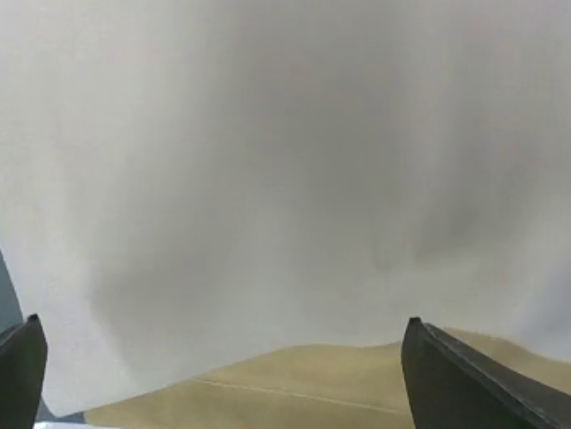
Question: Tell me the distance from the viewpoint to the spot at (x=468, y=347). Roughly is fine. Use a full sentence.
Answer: The distance from the camera to the spot at (x=468, y=347) comes out to 13 centimetres.

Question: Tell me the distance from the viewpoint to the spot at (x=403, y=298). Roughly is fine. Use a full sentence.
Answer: The distance from the camera to the spot at (x=403, y=298) comes out to 21 centimetres.

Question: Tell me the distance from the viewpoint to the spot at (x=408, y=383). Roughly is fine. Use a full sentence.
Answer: The distance from the camera to the spot at (x=408, y=383) comes out to 15 centimetres.

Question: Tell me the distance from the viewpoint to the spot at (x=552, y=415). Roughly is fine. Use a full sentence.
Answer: The distance from the camera to the spot at (x=552, y=415) comes out to 9 centimetres.

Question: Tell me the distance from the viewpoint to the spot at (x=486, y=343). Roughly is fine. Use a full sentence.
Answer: The distance from the camera to the spot at (x=486, y=343) comes out to 21 centimetres.

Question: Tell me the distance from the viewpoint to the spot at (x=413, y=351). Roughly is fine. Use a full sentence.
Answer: The distance from the camera to the spot at (x=413, y=351) comes out to 15 centimetres.

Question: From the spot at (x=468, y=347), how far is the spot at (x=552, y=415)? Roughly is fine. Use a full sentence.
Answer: The spot at (x=552, y=415) lies at a distance from the spot at (x=468, y=347) of about 4 centimetres.

